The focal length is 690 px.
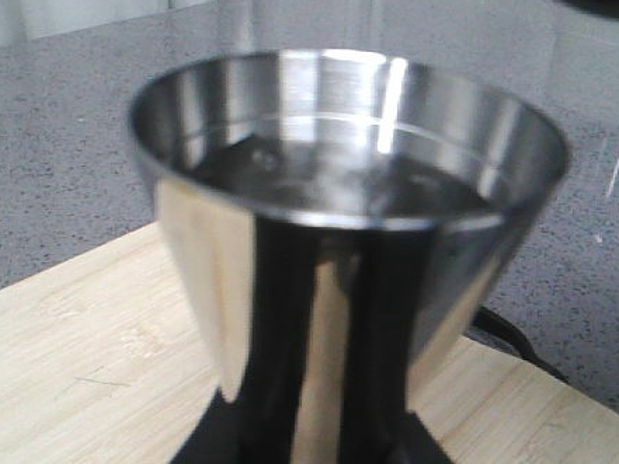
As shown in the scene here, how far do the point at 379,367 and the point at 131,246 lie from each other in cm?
26.7

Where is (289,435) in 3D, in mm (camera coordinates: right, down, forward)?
(-2, 24, 82)

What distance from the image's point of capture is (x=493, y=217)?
64mm

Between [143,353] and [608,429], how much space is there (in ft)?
0.565

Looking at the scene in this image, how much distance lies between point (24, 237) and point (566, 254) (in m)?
0.282

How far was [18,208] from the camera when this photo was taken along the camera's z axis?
378 mm

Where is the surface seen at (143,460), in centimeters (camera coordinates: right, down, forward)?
(-5.4, 7.5, 22.7)

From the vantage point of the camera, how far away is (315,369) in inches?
2.90

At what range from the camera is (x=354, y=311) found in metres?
0.067

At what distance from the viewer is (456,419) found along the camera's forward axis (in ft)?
0.809

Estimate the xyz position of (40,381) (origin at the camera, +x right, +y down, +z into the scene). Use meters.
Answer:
(-0.098, 0.055, 0.253)

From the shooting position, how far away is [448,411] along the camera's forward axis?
0.819 feet

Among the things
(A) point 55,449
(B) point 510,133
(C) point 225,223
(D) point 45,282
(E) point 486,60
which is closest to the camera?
(C) point 225,223

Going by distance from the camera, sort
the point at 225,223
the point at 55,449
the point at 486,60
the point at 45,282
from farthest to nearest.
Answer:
the point at 486,60 > the point at 45,282 > the point at 55,449 > the point at 225,223

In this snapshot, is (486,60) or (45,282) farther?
(486,60)

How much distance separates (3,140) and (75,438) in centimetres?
27.0

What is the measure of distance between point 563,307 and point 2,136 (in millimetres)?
351

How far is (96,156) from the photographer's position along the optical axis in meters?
0.431

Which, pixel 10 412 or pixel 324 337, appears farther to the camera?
pixel 10 412

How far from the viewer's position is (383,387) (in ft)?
0.252

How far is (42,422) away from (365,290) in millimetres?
206

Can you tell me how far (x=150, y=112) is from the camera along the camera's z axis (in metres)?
0.087

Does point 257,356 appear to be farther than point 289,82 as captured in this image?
No
